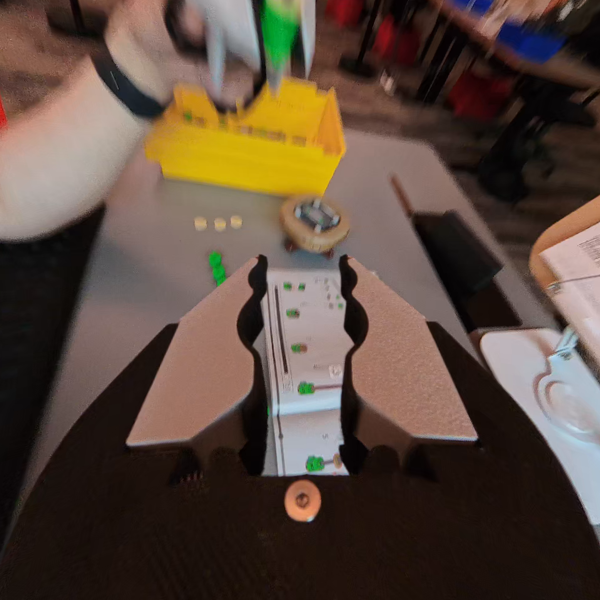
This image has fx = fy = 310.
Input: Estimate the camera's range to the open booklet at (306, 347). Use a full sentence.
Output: From where the picture was taken, the open booklet at (306, 347) is about 37.7 cm away.
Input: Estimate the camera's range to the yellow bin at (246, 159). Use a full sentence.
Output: From where the picture was taken, the yellow bin at (246, 159) is about 46.8 cm away.
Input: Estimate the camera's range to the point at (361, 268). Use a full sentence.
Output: From where the picture was taken, the point at (361, 268) is about 12.0 cm away.
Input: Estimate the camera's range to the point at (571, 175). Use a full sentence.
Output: From where the picture was taken, the point at (571, 175) is about 263.7 cm away.
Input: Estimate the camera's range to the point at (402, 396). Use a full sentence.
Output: From where the picture was taken, the point at (402, 396) is about 7.2 cm away.
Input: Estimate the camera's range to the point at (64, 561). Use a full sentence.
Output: From where the picture was taken, the point at (64, 561) is about 5.0 cm away.
